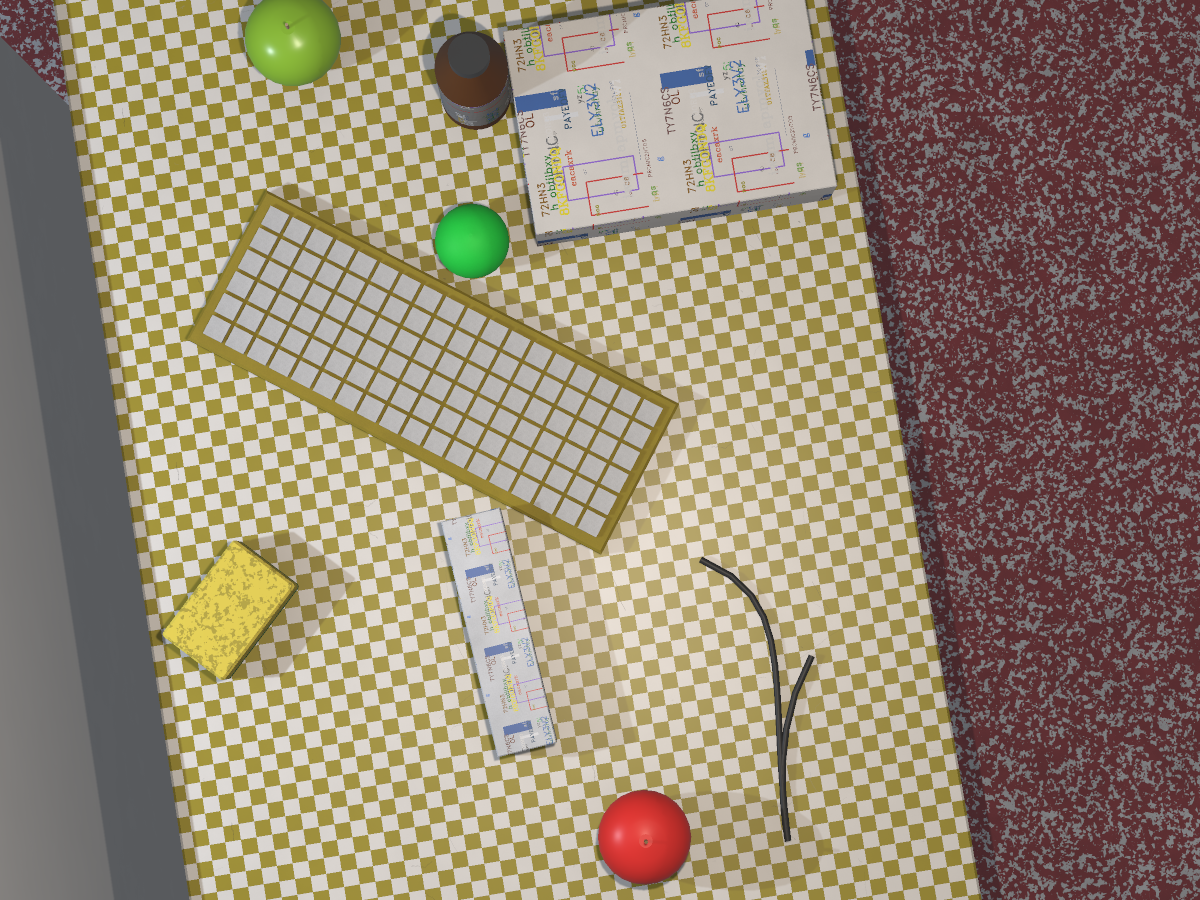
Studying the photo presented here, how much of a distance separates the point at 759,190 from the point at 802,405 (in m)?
0.17

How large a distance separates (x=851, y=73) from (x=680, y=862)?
126.1 cm

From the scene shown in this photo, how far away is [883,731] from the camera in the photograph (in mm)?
1888

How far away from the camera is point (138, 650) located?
103.49 inches

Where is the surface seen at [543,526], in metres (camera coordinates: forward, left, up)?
(1.895, 0.043, -0.059)

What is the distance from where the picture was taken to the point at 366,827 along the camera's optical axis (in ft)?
6.16

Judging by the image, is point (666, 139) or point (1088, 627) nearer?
point (666, 139)

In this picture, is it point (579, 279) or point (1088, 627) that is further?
point (1088, 627)

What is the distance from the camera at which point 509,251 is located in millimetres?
1909

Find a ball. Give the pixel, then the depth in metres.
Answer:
[472, 241], 1.853 metres

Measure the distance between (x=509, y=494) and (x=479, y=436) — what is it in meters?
0.05

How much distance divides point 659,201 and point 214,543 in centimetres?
42.9

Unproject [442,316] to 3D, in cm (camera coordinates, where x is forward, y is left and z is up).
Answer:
(188.8, 12.1, 10.2)

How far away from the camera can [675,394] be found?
190.3cm

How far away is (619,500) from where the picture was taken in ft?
6.18

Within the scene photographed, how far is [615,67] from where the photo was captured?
185.7 cm

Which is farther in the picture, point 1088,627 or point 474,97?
point 1088,627

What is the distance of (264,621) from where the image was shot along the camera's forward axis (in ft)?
6.08
